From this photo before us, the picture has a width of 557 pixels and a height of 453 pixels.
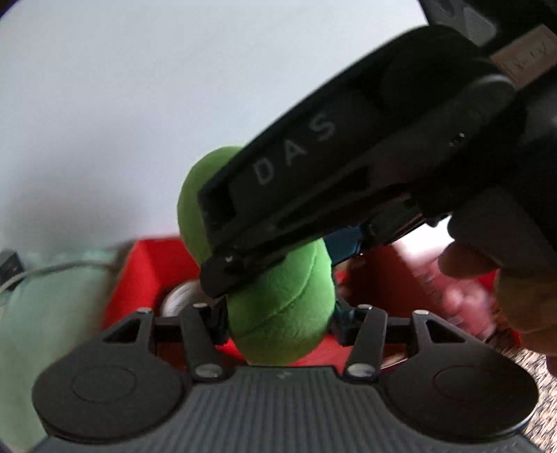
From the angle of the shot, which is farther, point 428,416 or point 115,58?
point 115,58

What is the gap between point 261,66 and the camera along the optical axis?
0.198 m

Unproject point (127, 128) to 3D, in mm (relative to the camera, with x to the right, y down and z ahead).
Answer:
(-153, -105, 206)

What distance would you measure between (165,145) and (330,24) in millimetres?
198

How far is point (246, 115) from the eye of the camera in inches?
8.74

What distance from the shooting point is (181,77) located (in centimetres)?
19.1

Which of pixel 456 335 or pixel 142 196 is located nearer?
pixel 456 335

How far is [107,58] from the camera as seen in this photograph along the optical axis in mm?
161

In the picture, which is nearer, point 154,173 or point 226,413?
point 226,413

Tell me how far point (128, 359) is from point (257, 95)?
22.6 cm

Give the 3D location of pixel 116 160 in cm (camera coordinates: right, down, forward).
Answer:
(-17.4, -7.8, 22.1)

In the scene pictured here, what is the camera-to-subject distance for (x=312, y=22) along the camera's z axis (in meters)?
0.177

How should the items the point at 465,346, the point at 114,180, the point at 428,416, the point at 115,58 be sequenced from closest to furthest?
the point at 428,416, the point at 465,346, the point at 115,58, the point at 114,180

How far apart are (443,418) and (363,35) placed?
28.1cm

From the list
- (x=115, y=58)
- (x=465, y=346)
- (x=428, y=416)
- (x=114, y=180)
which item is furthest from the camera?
(x=114, y=180)

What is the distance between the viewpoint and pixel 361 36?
0.614 ft

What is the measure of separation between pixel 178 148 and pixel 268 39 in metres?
0.136

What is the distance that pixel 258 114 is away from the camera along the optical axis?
0.733ft

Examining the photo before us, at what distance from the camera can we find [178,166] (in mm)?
238

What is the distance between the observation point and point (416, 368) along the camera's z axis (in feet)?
0.191

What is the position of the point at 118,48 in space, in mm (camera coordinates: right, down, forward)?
(-156, -177, 159)

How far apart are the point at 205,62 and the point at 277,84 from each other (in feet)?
0.232

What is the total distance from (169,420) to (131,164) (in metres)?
0.253
